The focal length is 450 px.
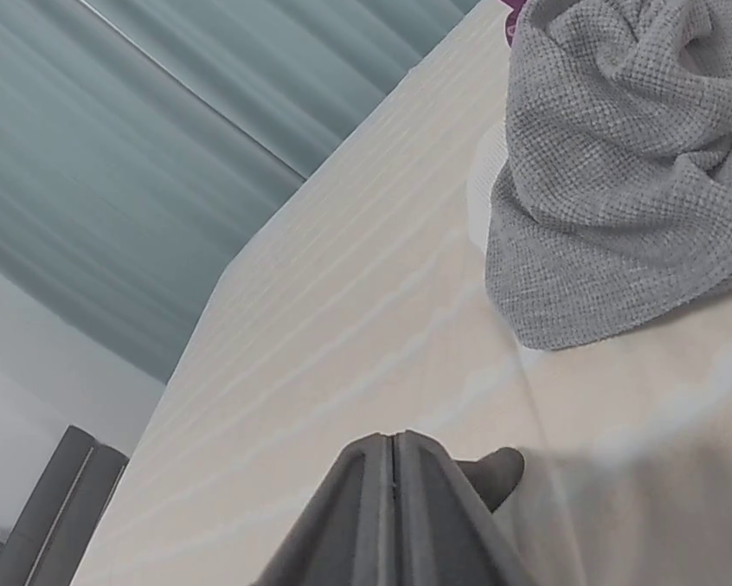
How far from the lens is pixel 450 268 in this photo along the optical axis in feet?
1.111

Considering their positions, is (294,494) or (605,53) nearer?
(605,53)

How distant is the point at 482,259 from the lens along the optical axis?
0.309 metres

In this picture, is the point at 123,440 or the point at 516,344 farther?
the point at 123,440

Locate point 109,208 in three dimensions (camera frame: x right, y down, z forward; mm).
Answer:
(-1074, -320, 1693)

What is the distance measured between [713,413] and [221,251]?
1.798 metres

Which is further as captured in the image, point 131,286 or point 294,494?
point 131,286

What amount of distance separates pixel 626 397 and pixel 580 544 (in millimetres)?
62

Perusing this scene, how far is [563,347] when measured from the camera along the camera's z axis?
0.685 feet

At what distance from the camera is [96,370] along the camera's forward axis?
227.8cm

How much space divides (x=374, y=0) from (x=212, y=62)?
0.565m

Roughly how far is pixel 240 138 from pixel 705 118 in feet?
4.922

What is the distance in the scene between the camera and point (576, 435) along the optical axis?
0.603 feet

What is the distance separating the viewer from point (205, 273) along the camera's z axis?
1867mm

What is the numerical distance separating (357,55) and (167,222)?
3.336ft

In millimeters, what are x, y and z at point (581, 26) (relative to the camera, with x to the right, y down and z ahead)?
(98, -116, 164)

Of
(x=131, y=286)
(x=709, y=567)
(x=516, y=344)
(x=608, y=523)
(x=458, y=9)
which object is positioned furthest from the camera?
(x=131, y=286)

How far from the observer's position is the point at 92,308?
6.973 ft

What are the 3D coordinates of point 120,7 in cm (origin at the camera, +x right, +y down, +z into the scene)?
(-82.9, -90.4, 116.9)

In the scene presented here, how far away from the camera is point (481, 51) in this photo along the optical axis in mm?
594

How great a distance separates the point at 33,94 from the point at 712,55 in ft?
6.609

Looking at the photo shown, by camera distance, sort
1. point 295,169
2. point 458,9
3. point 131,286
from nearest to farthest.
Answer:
point 458,9 < point 295,169 < point 131,286

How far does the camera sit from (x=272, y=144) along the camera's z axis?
1.449 metres
